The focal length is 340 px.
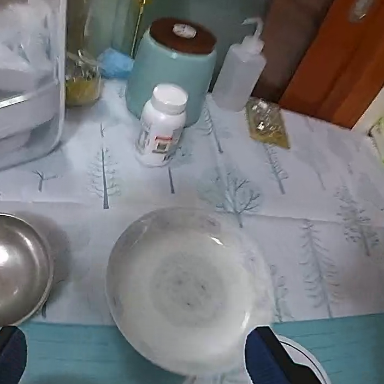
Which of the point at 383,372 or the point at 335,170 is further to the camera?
the point at 335,170

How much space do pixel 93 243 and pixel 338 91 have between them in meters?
0.551

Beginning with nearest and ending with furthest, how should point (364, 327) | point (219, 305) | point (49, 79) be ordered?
1. point (49, 79)
2. point (219, 305)
3. point (364, 327)

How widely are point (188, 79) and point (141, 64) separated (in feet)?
0.219

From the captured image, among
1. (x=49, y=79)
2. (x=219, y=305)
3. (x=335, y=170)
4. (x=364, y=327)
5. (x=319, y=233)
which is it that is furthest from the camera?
(x=335, y=170)

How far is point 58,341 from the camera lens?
0.886 feet

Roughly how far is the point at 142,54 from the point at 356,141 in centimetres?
48.1

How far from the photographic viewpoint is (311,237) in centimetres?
44.7

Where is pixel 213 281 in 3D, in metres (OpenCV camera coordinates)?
(0.025, 0.097, 0.358)

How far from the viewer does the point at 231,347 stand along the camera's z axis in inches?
12.58

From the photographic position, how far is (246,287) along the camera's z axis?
14.36 inches

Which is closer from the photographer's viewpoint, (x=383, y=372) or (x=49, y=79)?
(x=49, y=79)

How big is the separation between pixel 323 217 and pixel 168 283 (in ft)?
0.879

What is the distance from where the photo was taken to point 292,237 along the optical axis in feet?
1.428

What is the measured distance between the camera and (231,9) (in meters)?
0.499

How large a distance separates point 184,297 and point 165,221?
0.084 m

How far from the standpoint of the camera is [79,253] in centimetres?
33.0

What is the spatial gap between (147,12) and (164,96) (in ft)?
0.675

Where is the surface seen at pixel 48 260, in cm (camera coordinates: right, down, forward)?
(-12.1, 5.7, 26.1)

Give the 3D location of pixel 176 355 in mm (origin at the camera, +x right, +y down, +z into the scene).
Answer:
(-11, 155, 295)

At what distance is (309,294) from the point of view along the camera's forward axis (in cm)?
39.1

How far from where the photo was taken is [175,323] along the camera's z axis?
12.48 inches

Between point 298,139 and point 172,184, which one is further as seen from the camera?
point 298,139
